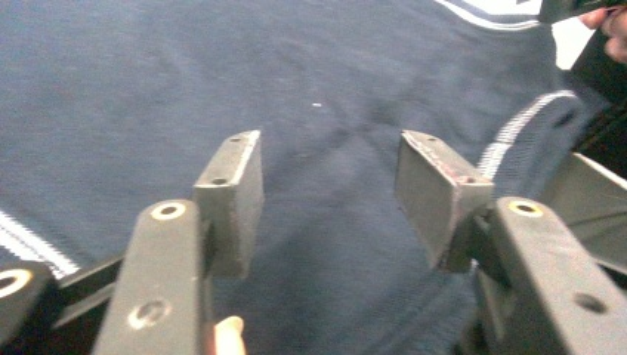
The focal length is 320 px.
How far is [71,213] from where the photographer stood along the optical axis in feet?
0.43

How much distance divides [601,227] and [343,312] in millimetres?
197

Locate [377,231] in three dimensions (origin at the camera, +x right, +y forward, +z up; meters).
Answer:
(0.031, 0.154, -0.026)

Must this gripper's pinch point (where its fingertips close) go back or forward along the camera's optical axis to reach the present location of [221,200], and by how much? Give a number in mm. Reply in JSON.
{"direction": "back", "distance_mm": 28}

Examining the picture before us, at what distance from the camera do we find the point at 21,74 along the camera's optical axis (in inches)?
6.73

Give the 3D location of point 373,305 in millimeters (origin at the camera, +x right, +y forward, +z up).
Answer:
(25, 132, -53)

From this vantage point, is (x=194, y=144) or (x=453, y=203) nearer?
(x=453, y=203)

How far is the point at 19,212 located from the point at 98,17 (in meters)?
0.15

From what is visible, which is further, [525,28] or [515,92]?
[525,28]

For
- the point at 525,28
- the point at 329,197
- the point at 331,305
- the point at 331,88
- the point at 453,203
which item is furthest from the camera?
the point at 525,28

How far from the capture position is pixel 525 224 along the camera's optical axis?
0.226 ft

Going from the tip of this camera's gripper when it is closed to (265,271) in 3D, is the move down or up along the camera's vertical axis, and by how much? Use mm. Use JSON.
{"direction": "down", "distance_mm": 43}

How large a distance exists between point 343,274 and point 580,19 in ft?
0.87

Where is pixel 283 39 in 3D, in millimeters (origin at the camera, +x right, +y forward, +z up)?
(-23, 236, 102)

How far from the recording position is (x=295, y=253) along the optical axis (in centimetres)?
13.9

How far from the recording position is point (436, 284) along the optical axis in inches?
5.62

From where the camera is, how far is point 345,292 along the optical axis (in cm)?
13.3

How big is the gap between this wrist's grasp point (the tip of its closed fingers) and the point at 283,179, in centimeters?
5.7

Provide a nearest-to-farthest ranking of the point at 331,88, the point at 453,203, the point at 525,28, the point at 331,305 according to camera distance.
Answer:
the point at 453,203
the point at 331,305
the point at 331,88
the point at 525,28

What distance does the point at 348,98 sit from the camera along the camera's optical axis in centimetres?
20.9

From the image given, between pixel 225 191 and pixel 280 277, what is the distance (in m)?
0.07

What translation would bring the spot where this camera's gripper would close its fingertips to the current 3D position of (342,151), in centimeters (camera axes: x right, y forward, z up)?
(1.1, 7.2, 1.0)

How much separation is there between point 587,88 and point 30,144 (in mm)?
393

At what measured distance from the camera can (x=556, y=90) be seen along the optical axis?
25.9cm

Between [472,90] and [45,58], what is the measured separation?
0.28 m

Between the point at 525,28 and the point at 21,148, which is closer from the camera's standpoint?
the point at 21,148

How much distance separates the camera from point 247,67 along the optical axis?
21.0 cm
